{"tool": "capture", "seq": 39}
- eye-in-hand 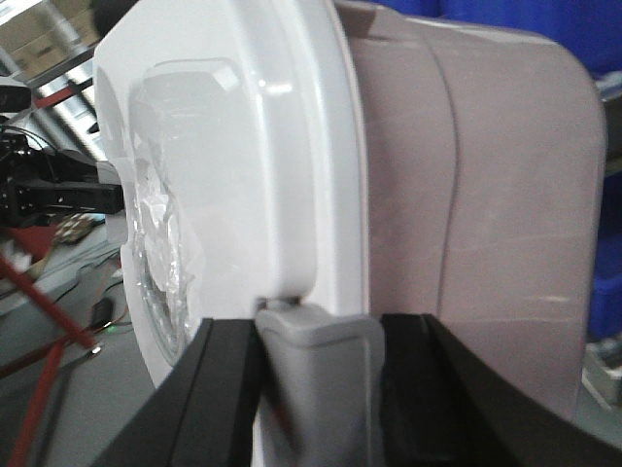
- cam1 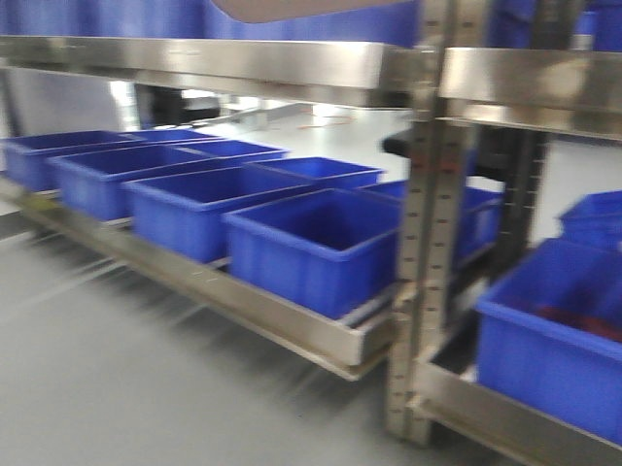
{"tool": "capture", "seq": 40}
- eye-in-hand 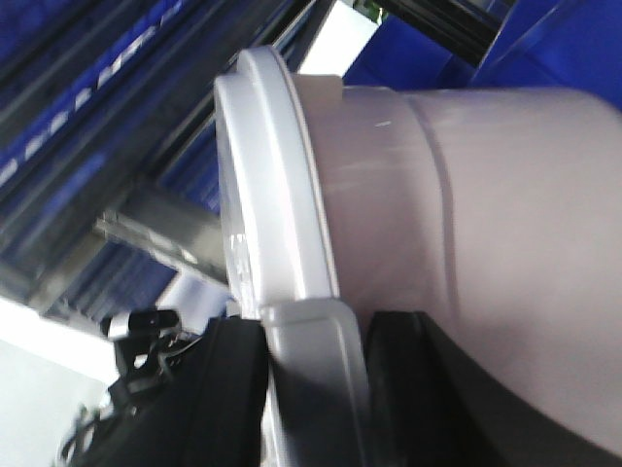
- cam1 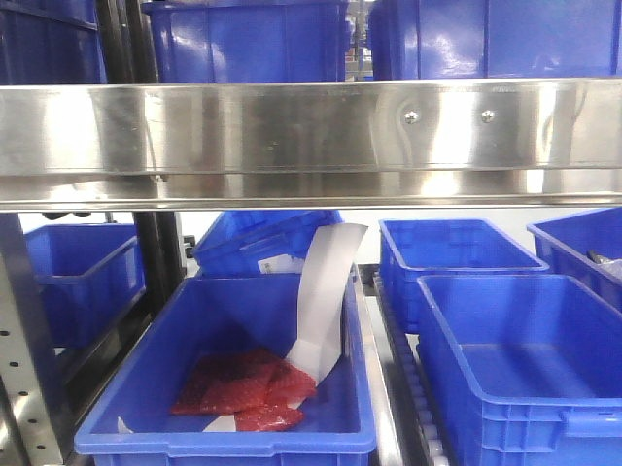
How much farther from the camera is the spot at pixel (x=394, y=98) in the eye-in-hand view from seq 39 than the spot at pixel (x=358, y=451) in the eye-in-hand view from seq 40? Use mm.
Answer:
30 mm
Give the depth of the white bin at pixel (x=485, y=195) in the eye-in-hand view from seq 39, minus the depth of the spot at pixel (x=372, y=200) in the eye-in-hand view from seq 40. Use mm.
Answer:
21 mm
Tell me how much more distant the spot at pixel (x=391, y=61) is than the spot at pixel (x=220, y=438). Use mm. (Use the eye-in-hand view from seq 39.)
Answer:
Approximately 58 mm
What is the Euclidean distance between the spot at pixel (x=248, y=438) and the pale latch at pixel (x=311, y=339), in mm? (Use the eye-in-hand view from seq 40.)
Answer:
Approximately 29 mm
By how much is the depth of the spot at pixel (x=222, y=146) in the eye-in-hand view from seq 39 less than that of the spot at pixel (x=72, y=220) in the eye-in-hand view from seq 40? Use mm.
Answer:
415 mm
